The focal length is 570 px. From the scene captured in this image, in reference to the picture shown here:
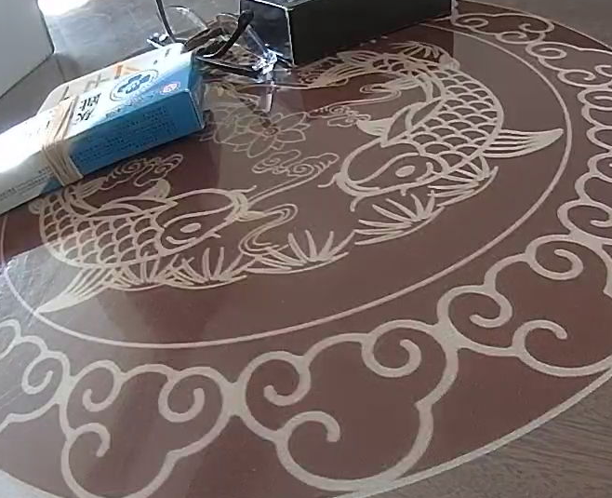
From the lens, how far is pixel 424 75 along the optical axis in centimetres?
25.2

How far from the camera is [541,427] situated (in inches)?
4.63

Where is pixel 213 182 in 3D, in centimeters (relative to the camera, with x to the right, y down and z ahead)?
(-3.6, -2.6, 21.9)

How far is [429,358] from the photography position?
0.456 feet

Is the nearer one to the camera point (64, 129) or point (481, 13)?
point (64, 129)

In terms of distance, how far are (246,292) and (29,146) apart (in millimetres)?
145

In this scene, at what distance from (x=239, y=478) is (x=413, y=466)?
0.041m

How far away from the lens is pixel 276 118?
246 millimetres

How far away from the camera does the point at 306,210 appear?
19.3 cm

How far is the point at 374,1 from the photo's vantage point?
281 millimetres

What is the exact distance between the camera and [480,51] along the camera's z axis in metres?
0.265

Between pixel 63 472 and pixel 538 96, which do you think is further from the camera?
pixel 538 96

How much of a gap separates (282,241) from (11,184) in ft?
0.479

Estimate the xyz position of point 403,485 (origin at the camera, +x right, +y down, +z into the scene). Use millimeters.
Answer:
(20, 51, 116)

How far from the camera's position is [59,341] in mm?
177

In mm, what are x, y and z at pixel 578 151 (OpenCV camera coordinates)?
(96, -39, 191)

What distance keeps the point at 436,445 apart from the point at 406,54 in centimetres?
20.8

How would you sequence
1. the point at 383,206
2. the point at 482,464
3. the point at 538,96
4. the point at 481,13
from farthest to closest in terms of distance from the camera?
1. the point at 481,13
2. the point at 538,96
3. the point at 383,206
4. the point at 482,464

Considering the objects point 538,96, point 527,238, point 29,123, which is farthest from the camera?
point 29,123

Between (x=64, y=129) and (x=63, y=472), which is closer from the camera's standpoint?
(x=63, y=472)

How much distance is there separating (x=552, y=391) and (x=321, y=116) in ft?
0.509

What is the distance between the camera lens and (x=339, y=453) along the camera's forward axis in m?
0.126

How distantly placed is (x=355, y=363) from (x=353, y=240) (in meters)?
0.046
